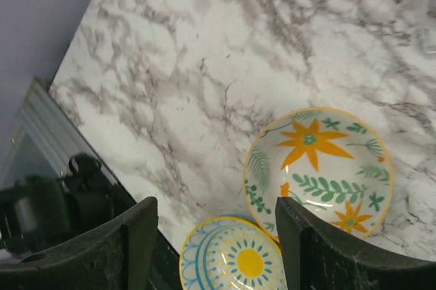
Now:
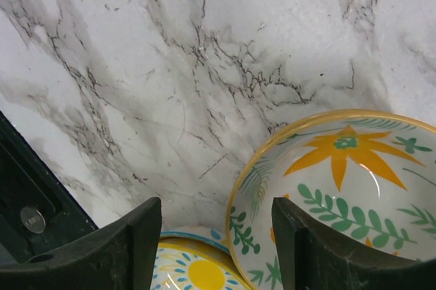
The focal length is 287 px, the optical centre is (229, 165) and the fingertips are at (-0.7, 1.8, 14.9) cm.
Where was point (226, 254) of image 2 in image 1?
[251, 221]
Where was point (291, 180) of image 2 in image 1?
[287, 172]
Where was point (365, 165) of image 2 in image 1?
[328, 152]
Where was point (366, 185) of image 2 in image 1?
[333, 165]
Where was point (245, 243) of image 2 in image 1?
[259, 205]
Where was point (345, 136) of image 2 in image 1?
[306, 134]
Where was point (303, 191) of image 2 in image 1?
[296, 178]
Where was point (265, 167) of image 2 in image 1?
[260, 155]
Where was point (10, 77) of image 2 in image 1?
[126, 160]
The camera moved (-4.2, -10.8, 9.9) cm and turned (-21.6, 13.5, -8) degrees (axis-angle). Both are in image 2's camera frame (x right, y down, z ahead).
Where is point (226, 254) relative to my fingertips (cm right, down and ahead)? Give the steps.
In image 1: (251, 221)
Lens distortion: small
Without the rotation = (251, 221) rotated by (21.6, -13.5, 8) degrees = (182, 109)
Shift in y = 109 - 254 = -145 px
Pixels from centre = 109 - 165 = -56 px
Depth = (focal length × move down - pixels from centre × move ahead) / shift = (287 × (-10.8) - (-56) × 9.9) / (-145) = (-3099.6 - (-554.4)) / (-145) = -2545.2 / (-145) = 17.6 cm
Right of the camera = (x - centre x) × depth / focal length = (226 - 229) × 17.6 / 287 = -0.2 cm
Down from the camera = (y - centre y) × depth / focal length = (254 - 165) × 17.6 / 287 = 5.5 cm
From the fingertips = (right, down, depth) - fingertips = (-0.2, 5.5, 17.6) - (-0.7, 1.8, 14.9) = (0.5, 3.7, 2.7) cm
Between the fingers? no
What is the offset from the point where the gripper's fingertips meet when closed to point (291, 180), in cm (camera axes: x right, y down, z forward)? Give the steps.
In image 1: (287, 172)
Lens distortion: small
Without the rotation = (287, 172) rotated by (21.6, -13.5, 8) degrees = (226, 64)
Shift in y = 64 - 180 = -116 px
Pixels from centre = 64 - 165 = -101 px
Depth = (focal length × move down - pixels from centre × move ahead) / shift = (287 × (-10.8) - (-101) × 9.9) / (-116) = (-3099.6 - (-999.9)) / (-116) = -2099.7 / (-116) = 18.1 cm
Right of the camera = (x - centre x) × depth / focal length = (291 - 229) × 18.1 / 287 = 3.9 cm
Down from the camera = (y - centre y) × depth / focal length = (180 - 165) × 18.1 / 287 = 0.9 cm
From the fingertips = (right, down, depth) - fingertips = (3.9, 0.9, 18.1) - (-0.7, 1.8, 14.9) = (4.6, -0.9, 3.2) cm
Between the fingers? no
